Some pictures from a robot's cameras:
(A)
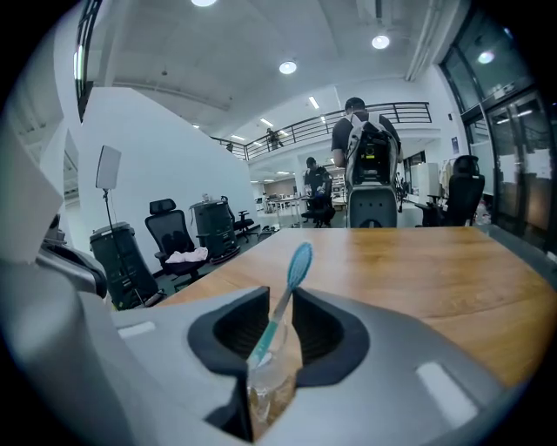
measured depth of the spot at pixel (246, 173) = 3.81 m
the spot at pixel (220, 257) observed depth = 2.07 m
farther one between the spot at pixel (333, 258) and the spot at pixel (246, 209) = the spot at pixel (246, 209)
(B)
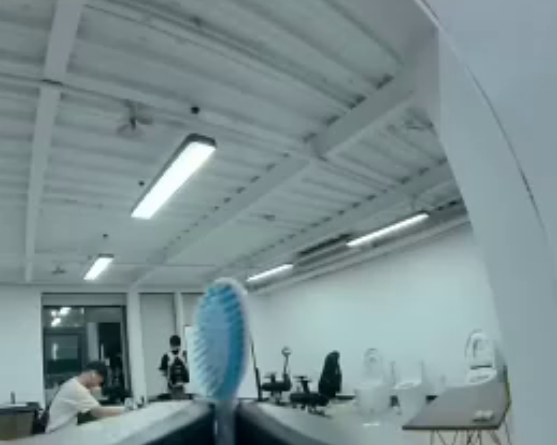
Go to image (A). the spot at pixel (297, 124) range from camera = 4.61 m
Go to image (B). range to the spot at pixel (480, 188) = 1.24 m
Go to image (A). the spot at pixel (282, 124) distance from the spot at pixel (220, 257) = 7.87 m
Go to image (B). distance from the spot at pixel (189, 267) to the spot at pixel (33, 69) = 3.56 m
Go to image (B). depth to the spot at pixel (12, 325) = 3.47 m
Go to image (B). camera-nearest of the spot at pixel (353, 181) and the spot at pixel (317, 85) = the spot at pixel (317, 85)
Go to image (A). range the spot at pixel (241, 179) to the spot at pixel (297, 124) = 3.46 m
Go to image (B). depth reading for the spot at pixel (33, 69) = 1.30 m
